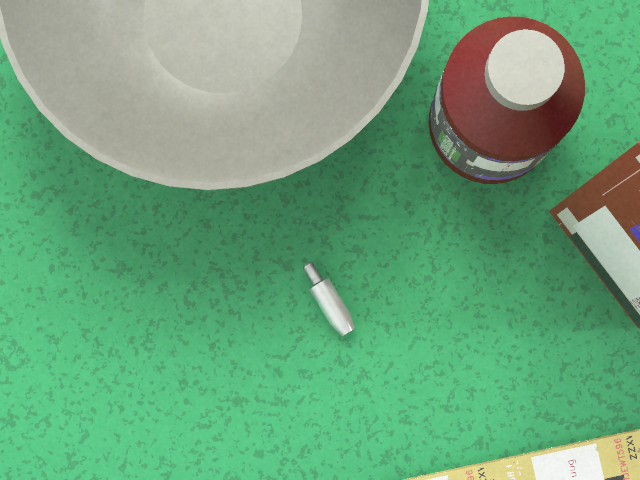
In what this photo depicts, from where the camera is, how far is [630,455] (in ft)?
2.299

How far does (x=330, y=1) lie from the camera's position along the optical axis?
0.725 m

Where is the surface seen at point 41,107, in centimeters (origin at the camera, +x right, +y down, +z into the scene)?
(-11.7, -5.6, 64.6)

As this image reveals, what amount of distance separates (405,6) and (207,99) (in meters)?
0.108

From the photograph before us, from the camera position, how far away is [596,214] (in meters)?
0.641

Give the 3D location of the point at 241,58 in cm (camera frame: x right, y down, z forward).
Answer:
(-3.7, -8.6, 72.7)

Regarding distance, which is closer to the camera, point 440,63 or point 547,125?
point 547,125

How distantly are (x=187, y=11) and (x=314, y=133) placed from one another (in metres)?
0.093

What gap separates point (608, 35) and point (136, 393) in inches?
11.05

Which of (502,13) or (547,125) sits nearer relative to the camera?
(547,125)

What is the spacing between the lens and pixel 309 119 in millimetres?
704

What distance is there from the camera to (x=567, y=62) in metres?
0.629

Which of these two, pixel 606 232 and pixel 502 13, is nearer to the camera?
pixel 606 232

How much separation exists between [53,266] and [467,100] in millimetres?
219

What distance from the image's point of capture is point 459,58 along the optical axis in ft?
2.083

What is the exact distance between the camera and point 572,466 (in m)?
0.700

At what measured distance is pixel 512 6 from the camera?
0.733 metres
